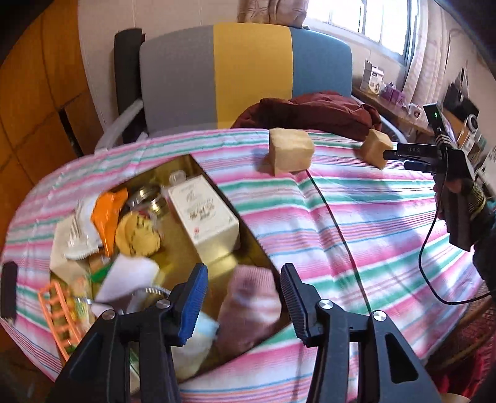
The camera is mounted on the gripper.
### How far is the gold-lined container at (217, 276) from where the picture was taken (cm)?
Maybe 21.5 centimeters.

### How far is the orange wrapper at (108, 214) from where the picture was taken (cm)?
Maybe 19.8 centimeters.

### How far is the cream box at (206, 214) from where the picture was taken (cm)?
Maybe 20.3 centimeters.

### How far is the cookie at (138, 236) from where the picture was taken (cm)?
Maybe 18.8 centimeters.

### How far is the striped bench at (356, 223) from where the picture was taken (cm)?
Maybe 26.1 centimeters.

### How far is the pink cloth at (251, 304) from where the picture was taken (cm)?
Maybe 15.0 centimeters.

